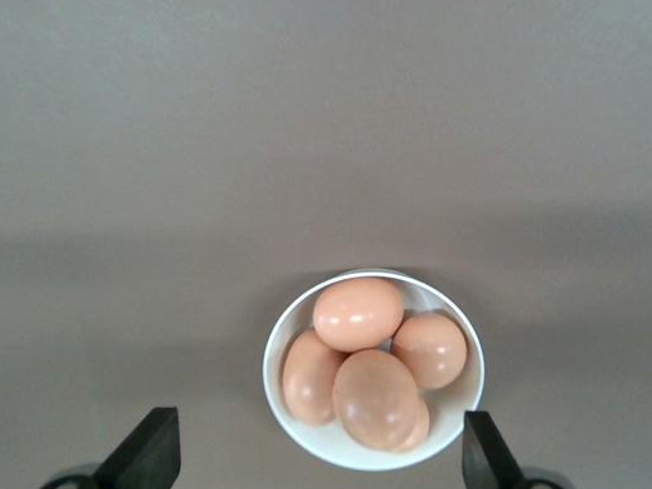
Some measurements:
the bowl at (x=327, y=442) or the brown egg at (x=374, y=393) closer to end-of-arm tool ... the brown egg
